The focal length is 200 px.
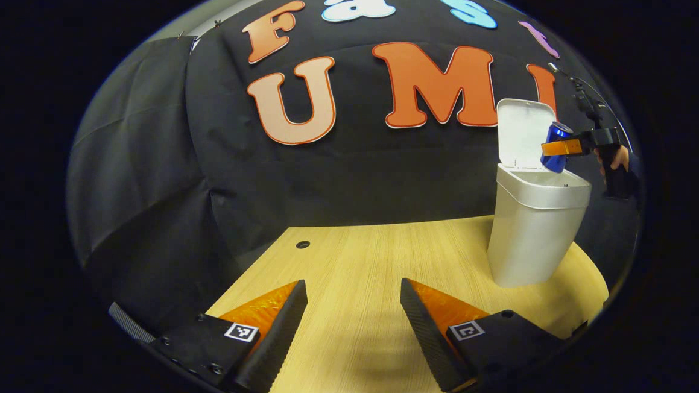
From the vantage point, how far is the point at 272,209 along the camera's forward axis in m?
0.687

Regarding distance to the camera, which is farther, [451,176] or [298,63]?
[451,176]

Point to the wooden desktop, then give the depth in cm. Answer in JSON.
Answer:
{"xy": [377, 262], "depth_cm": 52.1}

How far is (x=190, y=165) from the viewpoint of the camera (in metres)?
0.458

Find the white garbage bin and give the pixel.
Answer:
(537, 232)

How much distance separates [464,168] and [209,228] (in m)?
0.875

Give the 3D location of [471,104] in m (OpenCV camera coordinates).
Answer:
(0.338, -0.294, 0.402)

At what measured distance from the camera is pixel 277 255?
61.2cm

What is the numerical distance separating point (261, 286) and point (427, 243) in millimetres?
531

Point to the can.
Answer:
(553, 164)

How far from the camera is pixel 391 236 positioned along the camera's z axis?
626 millimetres

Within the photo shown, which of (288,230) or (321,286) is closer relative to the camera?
(321,286)

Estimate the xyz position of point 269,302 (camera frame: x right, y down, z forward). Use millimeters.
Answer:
(-54, 80, 103)

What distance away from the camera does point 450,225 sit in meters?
0.618

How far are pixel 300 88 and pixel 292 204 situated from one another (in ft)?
1.455

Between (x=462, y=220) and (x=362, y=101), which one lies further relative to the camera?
(x=462, y=220)

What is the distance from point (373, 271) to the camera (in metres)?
0.487

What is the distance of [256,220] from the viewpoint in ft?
2.215

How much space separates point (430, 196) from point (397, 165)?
0.547ft

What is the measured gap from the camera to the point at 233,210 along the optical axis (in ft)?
1.995
